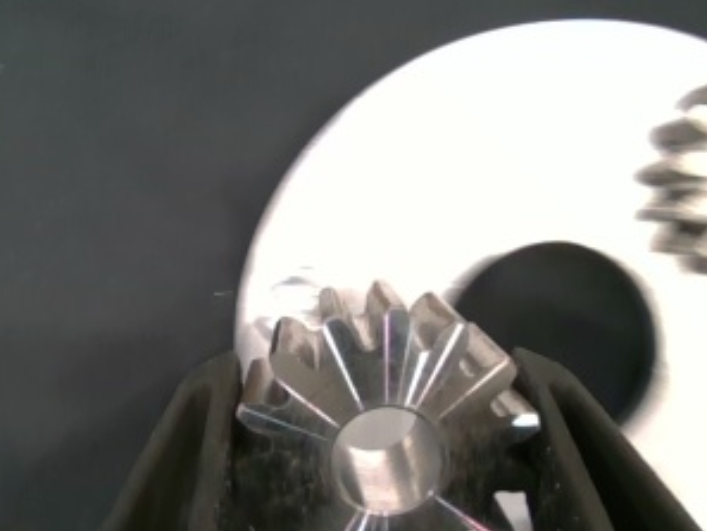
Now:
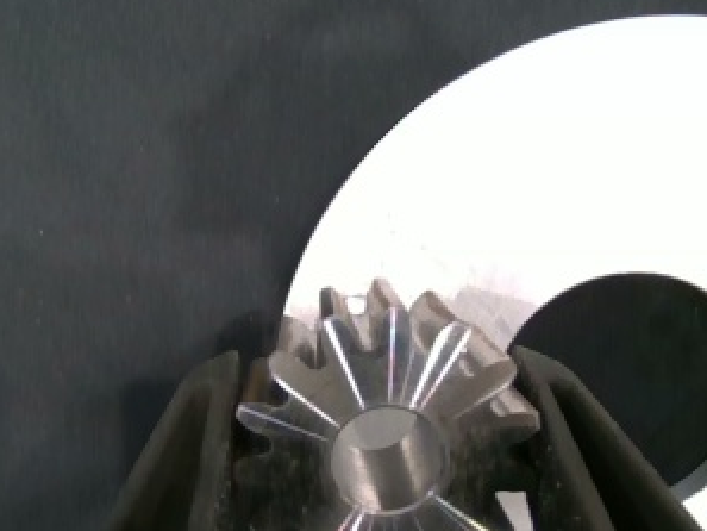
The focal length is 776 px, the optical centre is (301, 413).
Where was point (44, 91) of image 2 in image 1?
[45, 102]
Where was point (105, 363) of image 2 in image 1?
[99, 336]
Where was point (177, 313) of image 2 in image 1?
[160, 290]
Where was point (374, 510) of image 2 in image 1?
moved
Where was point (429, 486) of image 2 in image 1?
moved
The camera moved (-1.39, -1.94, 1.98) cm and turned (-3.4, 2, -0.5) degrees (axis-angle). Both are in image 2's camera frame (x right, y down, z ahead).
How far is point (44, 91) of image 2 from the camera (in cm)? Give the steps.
In image 1: (45, 102)
Lens distortion: small
With the camera's turn undone = (45, 102) rotated by (3.4, -2, 0.5) degrees = (10, 40)
Shift in y = 40 - 91 = -51 px
Pixels from centre = 40 - 413 = -373 px
Depth = (focal length * move down - pixels from centre * move ahead) / shift = (776 * (-1.94) - (-373) * 1.98) / (-51) = (-1505.44 - (-738.54)) / (-51) = -766.9 / (-51) = 15.0 cm
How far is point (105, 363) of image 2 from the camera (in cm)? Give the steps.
In image 1: (99, 336)
Lens distortion: small
With the camera's turn undone = (99, 336) rotated by (3.4, -2, 0.5) degrees = (69, 286)
Shift in y = 286 - 363 = -77 px
Pixels from centre = 286 - 413 = -127 px
Depth = (focal length * move down - pixels from centre * move ahead) / shift = (776 * (-1.94) - (-127) * 1.98) / (-77) = (-1505.44 - (-251.46)) / (-77) = -1253.98 / (-77) = 16.3 cm
